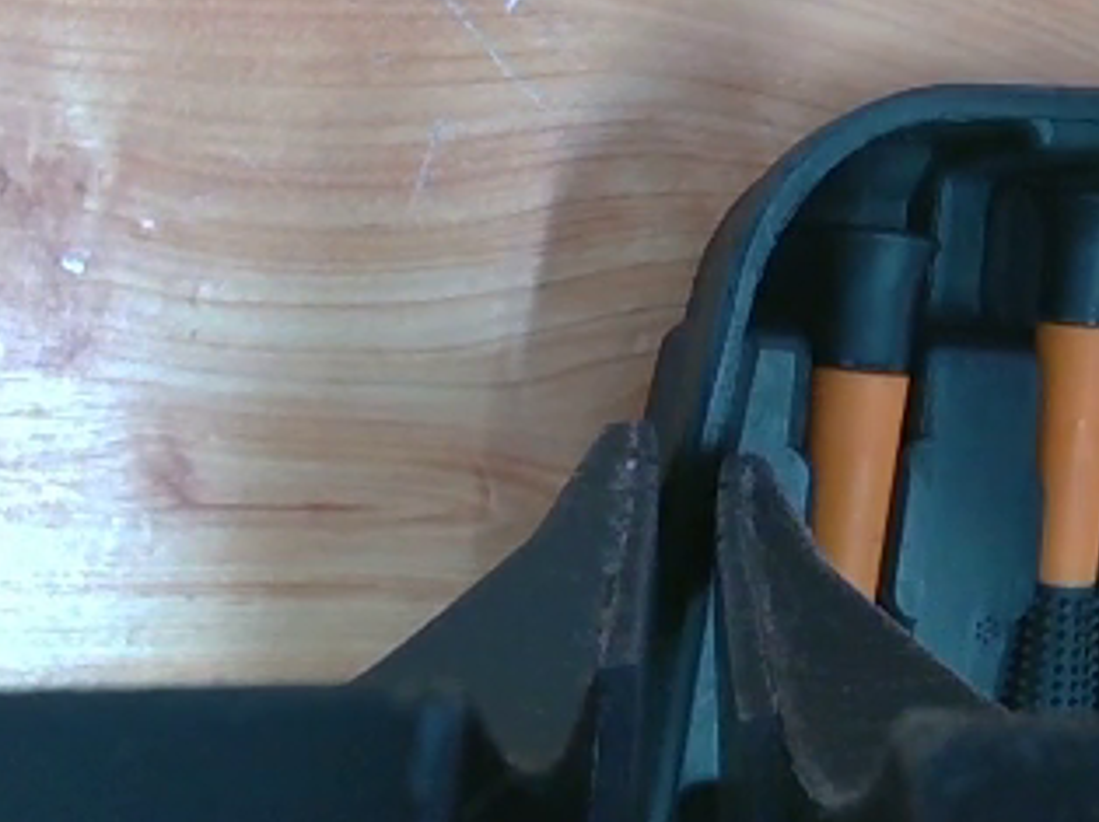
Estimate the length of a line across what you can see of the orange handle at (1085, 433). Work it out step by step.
Physical size ≈ 3.1 cm
Endpoints: (1085, 327), (1085, 585)
Size in the image = 585 - 327 = 258 px
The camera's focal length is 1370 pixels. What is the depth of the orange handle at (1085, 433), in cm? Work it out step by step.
Depth = focal length · physical size / size in the image = 1370 · 3.1 / 258 = 16.5 cm
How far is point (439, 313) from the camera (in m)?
0.166
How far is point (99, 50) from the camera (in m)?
0.152
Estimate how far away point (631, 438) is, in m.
0.143
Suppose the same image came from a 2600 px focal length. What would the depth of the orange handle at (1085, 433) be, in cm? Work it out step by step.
Depth = focal length · physical size / size in the image = 2600 · 3.1 / 258 = 31.2 cm
